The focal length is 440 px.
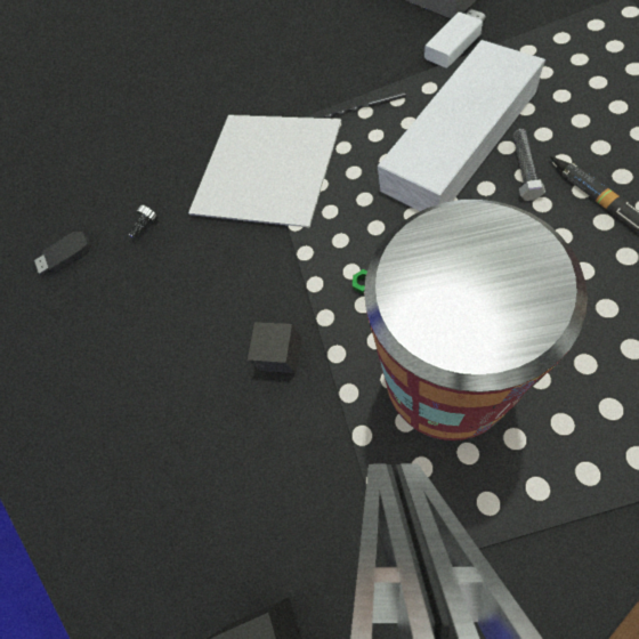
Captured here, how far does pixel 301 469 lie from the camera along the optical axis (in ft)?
0.805

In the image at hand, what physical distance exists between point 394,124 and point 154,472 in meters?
0.284

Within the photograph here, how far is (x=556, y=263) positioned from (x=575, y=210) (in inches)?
6.60

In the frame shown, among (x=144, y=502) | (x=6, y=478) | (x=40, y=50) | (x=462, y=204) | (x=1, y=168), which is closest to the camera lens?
(x=462, y=204)

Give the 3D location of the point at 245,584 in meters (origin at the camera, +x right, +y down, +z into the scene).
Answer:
(-0.038, 0.138, 0.229)

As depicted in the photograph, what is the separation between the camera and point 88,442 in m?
0.278

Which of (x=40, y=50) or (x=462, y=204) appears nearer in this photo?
(x=462, y=204)

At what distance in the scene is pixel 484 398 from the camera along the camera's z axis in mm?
135

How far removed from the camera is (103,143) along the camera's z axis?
0.382 m

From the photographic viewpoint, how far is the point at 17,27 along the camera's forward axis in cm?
48.2

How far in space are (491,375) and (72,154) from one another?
40.4 centimetres

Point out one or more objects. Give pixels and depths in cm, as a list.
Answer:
- can (470, 313): 13.0 cm
- nut (357, 280): 27.5 cm
- tile (267, 170): 32.6 cm
- block (274, 347): 25.1 cm
- bolt (527, 168): 27.4 cm
- pen (599, 193): 25.9 cm

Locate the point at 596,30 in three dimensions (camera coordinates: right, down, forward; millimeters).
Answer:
(198, -207, 315)

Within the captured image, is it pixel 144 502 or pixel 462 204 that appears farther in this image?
pixel 144 502

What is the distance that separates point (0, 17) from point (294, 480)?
0.608 meters

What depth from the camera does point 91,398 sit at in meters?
0.289

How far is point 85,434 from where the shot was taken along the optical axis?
0.281 metres

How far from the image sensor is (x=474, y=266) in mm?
136
